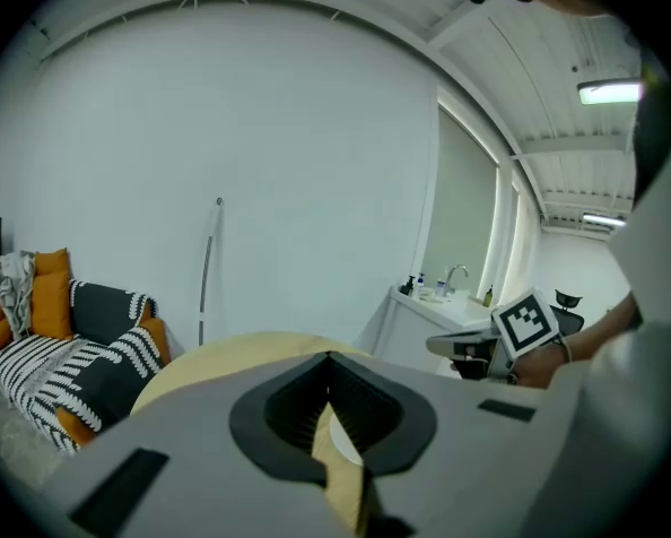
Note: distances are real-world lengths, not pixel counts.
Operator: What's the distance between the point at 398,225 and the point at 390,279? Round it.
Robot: Approx. 34 cm.
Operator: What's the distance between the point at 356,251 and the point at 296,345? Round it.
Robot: Approx. 60 cm.
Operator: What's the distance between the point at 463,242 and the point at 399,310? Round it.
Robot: Approx. 109 cm.
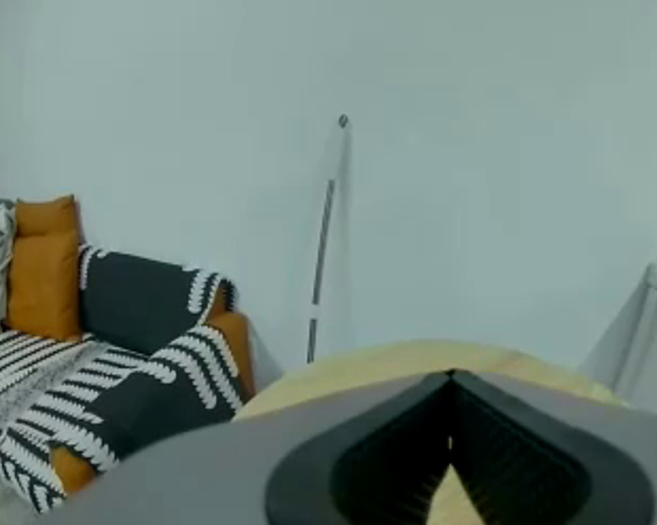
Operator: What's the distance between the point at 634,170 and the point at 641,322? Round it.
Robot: Approx. 52 cm.
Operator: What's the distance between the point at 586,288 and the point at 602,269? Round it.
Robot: Approx. 8 cm.
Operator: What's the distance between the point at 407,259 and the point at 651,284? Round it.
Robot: Approx. 80 cm.
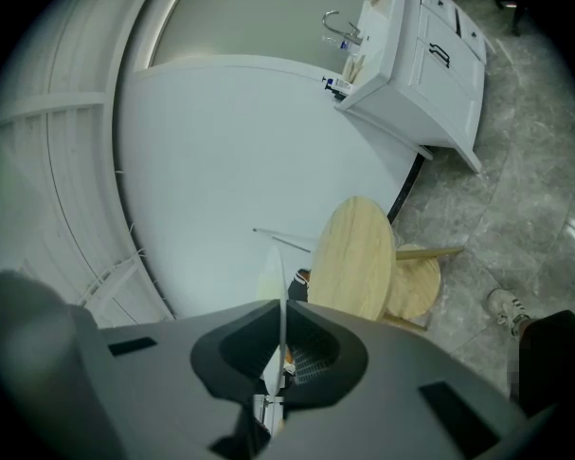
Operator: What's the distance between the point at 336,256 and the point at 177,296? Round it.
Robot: Approx. 277 cm.
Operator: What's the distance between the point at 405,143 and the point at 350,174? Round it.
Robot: Approx. 48 cm.
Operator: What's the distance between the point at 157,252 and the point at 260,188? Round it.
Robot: Approx. 165 cm.
